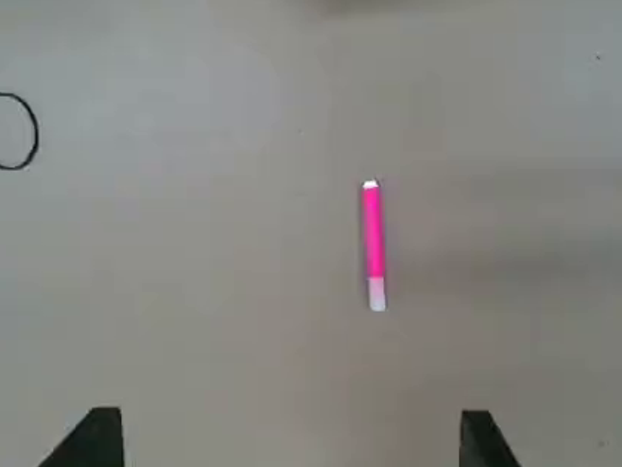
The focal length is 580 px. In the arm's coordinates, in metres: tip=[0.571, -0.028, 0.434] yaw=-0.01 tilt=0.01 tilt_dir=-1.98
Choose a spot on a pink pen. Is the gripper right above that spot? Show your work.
Pink pen: at (372, 243)
Spot straight below the gripper: (326, 223)
Offset right in the picture ≈ 0.047 m
Offset up in the picture ≈ -0.020 m
Picture right, in the arm's axes = (cos(yaw), sin(yaw)) = (cos(-0.01), sin(-0.01)) = (1.000, -0.010)
Picture up, in the arm's axes = (-sin(yaw), cos(yaw)) = (0.010, 1.000)
Move = offset right × picture right + offset up × picture up = 0.047 × (1.000, -0.010) + (-0.020) × (0.010, 1.000) = (0.047, -0.020) m
Goal = tip + move = (0.571, -0.028) + (0.047, -0.020) = (0.618, -0.048) m
Length of the move = √(0.047² + (-0.020)²) = 0.051 m
Lined up (within 0.02 m)? 0.051 ≥ 0.02, so no
